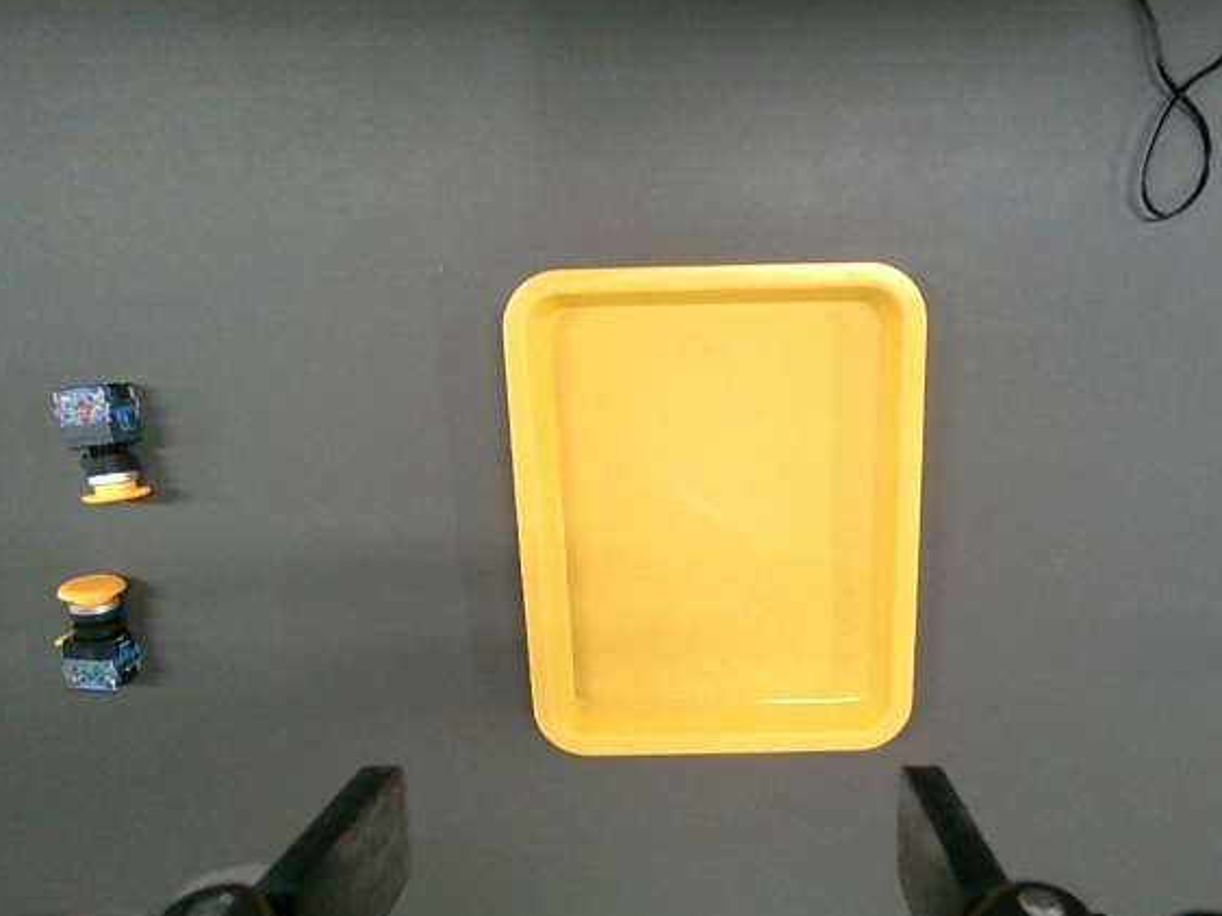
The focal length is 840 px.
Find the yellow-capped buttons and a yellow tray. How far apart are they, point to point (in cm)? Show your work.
Yellow-capped buttons: pixel (100, 443), depth ≈ 55.5 cm
Yellow tray: pixel (717, 509), depth ≈ 58.2 cm
Gap across the image ≈ 41.4 cm
Depth gap = 58.2 − 55.5 = 2.7 cm
Total distance = √(gap across the image² + depth gap²) = √(41.4² + 2.7²) = 41.5 cm
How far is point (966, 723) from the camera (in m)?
0.62
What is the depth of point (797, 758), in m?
0.63
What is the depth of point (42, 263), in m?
0.56
